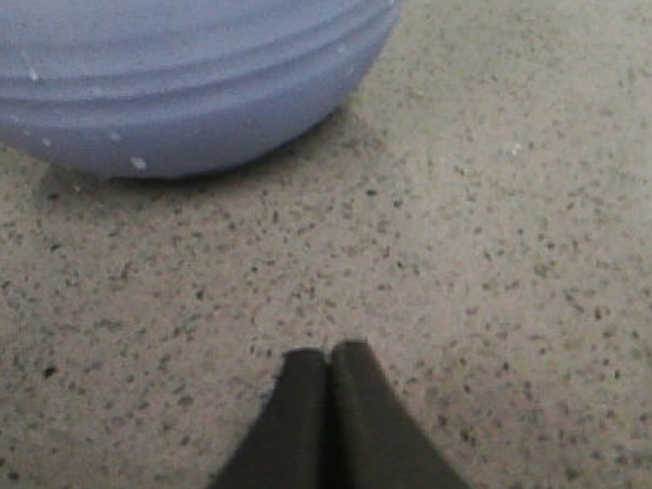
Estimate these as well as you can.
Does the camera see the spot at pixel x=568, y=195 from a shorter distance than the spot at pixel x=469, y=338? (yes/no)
No.

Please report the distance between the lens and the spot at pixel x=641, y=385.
157mm.

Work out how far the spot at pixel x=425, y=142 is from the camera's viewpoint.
227mm.

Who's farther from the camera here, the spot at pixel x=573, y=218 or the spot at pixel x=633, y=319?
The spot at pixel x=573, y=218.

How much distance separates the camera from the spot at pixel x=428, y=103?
243mm.

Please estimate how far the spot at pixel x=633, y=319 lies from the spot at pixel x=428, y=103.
100mm.

